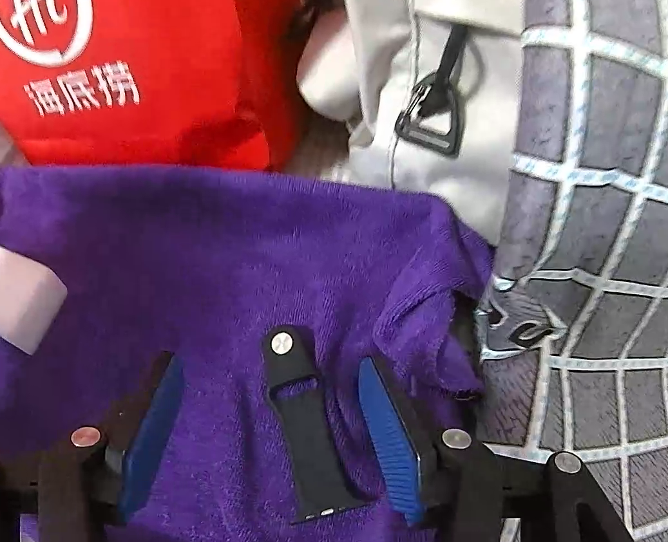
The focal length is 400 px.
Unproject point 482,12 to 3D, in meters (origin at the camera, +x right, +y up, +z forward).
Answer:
(0.067, 0.105, 0.131)

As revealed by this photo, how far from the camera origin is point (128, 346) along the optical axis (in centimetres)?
18.5

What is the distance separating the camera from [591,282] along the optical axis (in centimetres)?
13.4

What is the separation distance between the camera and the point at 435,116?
0.173 m

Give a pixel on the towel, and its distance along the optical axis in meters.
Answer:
(198,260), 0.213 meters

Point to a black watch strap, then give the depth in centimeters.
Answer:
(315,432), 16.2 centimeters

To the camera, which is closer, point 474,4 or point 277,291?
point 474,4

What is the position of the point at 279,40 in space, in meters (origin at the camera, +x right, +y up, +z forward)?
(-0.027, 0.129, 0.195)

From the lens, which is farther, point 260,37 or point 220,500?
point 260,37

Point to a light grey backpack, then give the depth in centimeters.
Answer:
(424, 47), 15.9 centimeters

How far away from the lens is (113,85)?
7.03 inches

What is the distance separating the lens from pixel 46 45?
152mm

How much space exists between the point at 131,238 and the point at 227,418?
0.129m

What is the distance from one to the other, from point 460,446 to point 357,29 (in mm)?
176

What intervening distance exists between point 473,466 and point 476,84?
154mm

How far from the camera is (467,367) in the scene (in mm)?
147

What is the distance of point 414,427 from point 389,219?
0.128 meters

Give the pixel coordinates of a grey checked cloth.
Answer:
(650,207)

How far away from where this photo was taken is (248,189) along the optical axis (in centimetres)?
20.6

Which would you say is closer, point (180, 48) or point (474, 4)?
point (474, 4)

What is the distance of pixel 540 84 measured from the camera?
0.103m

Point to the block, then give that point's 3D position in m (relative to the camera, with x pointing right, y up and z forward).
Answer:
(18,302), at (-0.173, -0.019, 0.168)
